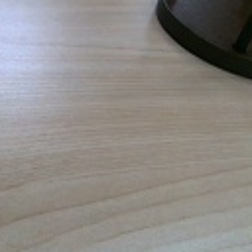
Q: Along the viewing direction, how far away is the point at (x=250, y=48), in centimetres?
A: 26.6 centimetres.
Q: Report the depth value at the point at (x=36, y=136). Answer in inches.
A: 6.9 inches.
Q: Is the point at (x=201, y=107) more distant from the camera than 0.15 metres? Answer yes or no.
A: Yes.
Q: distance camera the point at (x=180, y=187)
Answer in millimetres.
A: 182 millimetres.
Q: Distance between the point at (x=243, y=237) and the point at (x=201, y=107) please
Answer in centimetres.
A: 7.3 centimetres.
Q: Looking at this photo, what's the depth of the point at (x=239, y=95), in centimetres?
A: 24.6 centimetres.
